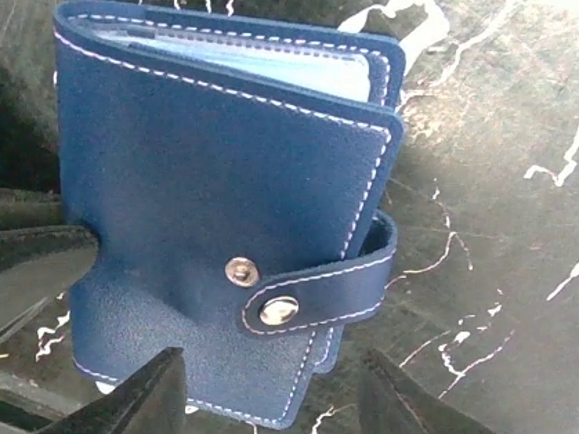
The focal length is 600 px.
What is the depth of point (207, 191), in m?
0.139
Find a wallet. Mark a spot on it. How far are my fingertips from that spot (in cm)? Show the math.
Where the fingertips would meet: at (269, 359), depth ≈ 14.9 cm
Wallet: at (234, 125), depth ≈ 12.8 cm
Ahead = object depth − fingertip depth = 12.8 − 14.9 = -2.1 cm
Right of the fingertips ≈ -0.7 cm
Down from the fingertips ≈ -5.3 cm
Total distance = √(ahead² + right² + down²) = √((-2.1)² + (-0.7)² + (-5.3)²) = 5.7 cm
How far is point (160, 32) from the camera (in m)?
0.129
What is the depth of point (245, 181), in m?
0.137
